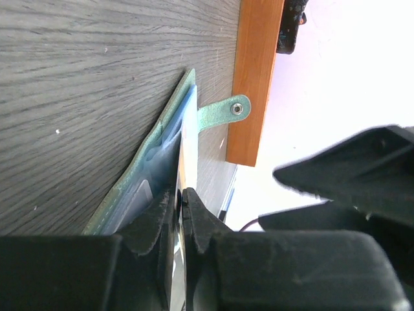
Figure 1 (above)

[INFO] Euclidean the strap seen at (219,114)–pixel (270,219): 3in
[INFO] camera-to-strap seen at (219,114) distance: 8in
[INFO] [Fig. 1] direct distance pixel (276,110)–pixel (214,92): 17in
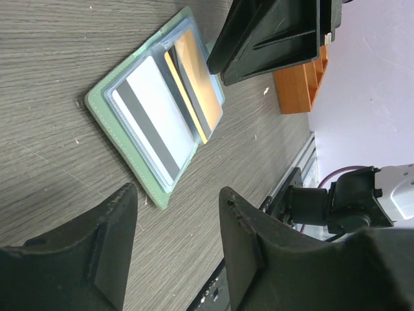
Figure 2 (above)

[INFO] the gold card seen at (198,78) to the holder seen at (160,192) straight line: 4in
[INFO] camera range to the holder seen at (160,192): 8in
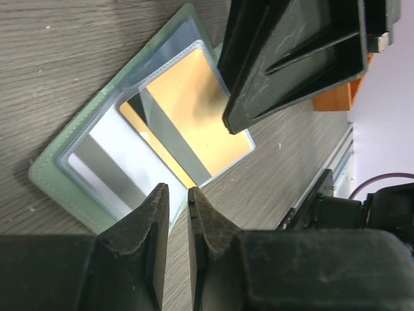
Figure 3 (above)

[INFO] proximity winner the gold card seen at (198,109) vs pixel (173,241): The gold card seen at (198,109)
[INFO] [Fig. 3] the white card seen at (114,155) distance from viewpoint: 6in
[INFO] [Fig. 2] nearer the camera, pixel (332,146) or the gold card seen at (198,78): The gold card seen at (198,78)
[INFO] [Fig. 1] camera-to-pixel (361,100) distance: 24in
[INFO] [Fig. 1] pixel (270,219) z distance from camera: 8in
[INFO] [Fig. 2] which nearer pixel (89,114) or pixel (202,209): Pixel (89,114)
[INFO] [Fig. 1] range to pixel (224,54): 12in
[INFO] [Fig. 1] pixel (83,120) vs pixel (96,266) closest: Pixel (96,266)
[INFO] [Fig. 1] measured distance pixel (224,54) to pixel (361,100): 18in
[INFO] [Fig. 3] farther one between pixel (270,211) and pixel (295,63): Pixel (270,211)
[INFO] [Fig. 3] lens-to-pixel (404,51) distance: 22in
